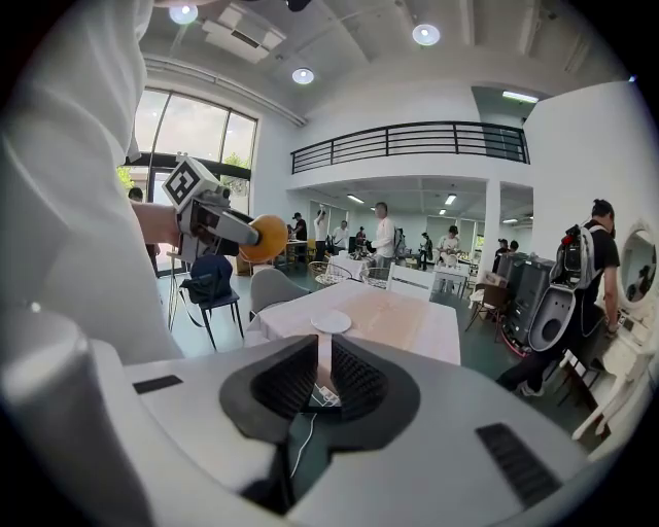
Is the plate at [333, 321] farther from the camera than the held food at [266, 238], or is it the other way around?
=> the plate
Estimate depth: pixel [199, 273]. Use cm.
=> approximately 121 centimetres
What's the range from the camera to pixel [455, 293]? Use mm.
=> approximately 3042 millimetres
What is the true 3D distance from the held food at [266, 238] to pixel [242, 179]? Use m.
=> approximately 4.69 metres
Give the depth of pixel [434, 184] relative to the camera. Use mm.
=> approximately 3208 millimetres
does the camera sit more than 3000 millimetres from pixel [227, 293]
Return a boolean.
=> false
